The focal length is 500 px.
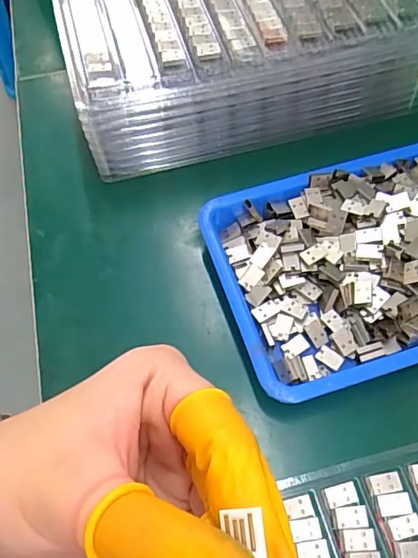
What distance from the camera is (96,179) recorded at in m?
0.454

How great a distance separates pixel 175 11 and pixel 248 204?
186 millimetres

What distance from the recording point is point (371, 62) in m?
0.412

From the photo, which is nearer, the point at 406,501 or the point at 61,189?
the point at 406,501

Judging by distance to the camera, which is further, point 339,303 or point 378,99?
point 378,99

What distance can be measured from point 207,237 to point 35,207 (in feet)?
0.516

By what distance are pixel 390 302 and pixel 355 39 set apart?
0.216 m

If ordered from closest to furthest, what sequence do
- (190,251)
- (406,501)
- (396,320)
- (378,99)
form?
(406,501) < (396,320) < (190,251) < (378,99)

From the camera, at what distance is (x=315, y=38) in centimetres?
41.3

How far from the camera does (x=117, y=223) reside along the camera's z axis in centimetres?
42.7

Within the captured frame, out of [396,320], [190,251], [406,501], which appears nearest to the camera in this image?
[406,501]

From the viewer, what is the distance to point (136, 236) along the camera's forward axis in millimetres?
417

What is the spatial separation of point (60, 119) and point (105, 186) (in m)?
0.114

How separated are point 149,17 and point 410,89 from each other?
0.231m

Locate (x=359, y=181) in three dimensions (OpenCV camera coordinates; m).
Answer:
(0.117, -0.075, 0.392)

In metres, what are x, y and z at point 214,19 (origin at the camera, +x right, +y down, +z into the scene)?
(0.005, -0.211, 0.428)

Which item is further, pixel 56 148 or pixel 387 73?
pixel 56 148

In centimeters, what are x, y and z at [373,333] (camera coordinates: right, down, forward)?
(11.1, 3.7, 33.4)

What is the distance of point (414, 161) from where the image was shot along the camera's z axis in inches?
16.13

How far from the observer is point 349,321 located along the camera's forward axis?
13.66 inches

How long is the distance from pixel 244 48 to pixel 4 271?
1.155 metres

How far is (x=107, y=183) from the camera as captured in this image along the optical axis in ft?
1.477

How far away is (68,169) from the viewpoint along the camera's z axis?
0.467 metres
